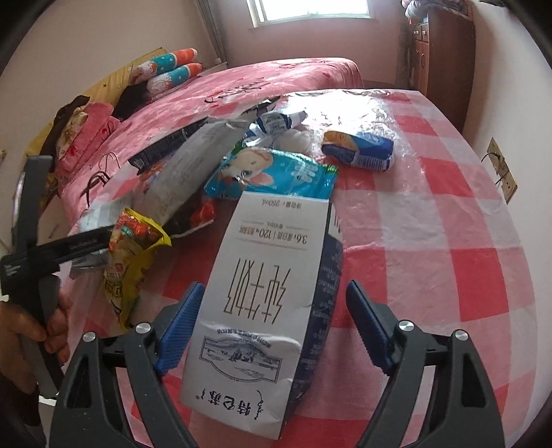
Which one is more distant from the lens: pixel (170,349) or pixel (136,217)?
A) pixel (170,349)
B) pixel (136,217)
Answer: B)
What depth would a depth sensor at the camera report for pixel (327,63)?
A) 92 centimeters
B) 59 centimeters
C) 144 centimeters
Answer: A)
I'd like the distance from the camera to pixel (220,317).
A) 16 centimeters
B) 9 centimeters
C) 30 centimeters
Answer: B)
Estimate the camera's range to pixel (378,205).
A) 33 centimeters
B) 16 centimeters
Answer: B)
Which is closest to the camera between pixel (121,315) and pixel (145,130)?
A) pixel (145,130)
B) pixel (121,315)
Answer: B)
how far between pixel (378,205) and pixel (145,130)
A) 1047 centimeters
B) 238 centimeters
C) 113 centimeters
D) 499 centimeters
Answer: C)
